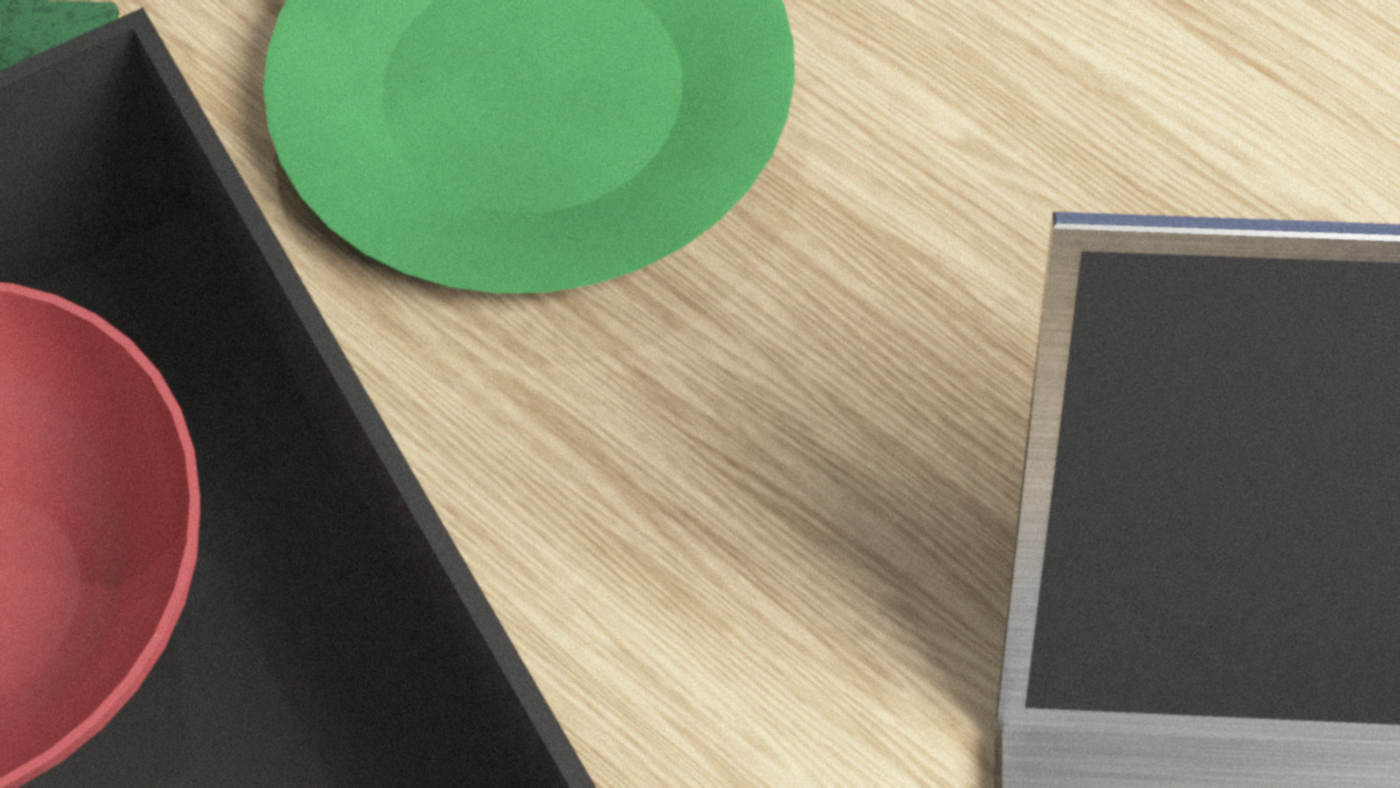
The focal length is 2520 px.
**Question:** How far from the camera would you say the spot at pixel <1244, 637> is (inches)?
**Answer:** 33.3 inches from the camera.

**Question:** From the camera's point of view, is the spot at pixel <29, 531> more than 68 inches away?
**Answer:** no

**Question:** Between the spot at pixel <1048, 315> and the spot at pixel <633, 418>, what's the distance (inches)?
**Answer:** Somewhere around 9.4 inches.

**Question:** Next, the distance between the spot at pixel <1244, 637> and the spot at pixel <29, 531>. Answer in inches.
**Answer:** Somewhere around 16.2 inches.

**Question:** From where this photo was taken, how far away is the spot at pixel <198, 36> (inches)?
**Answer:** Somewhere near 41.3 inches.

**Question:** Of the spot at pixel <363, 374> and the spot at pixel <1048, 315>, is the latter farther from the camera?
**Answer:** no

**Question:** Now find how far the spot at pixel <198, 36> is from the spot at pixel <639, 185>. Answer in inches.
**Answer:** My estimate is 8.0 inches.

**Question:** I'd like the distance from the camera to the spot at pixel <633, 418>. Answer in inches.
**Answer:** About 37.7 inches.

